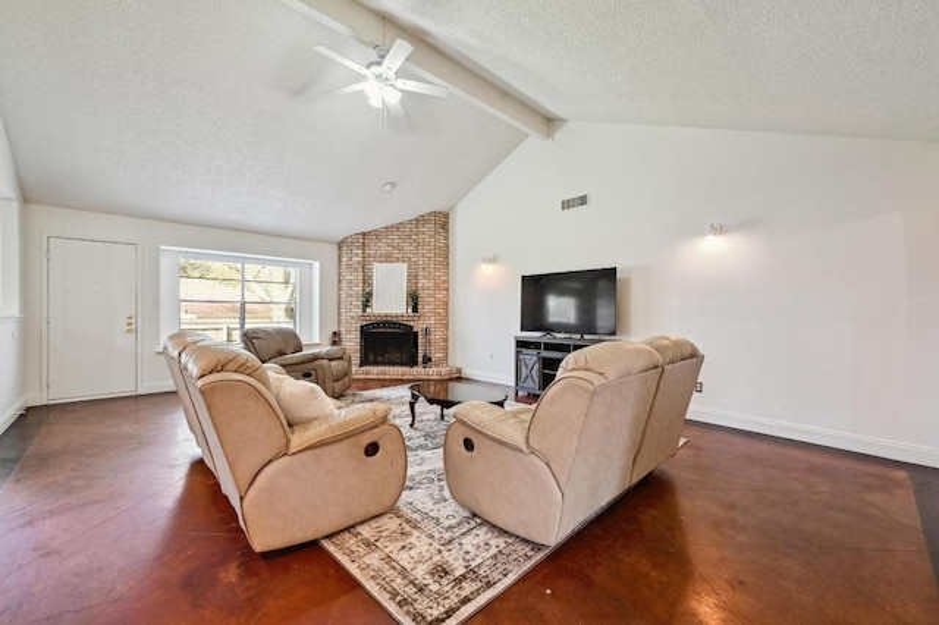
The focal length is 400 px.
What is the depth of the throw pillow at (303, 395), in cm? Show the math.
Edges: (268, 372), (335, 414)
True size ≈ 40.8 cm
Size in the image = √((335 − 268)² + (414 − 372)²) = 79 px
Distance = focal length × true size / size in the image = 400 × 40.8 / 79 = 206.6 cm
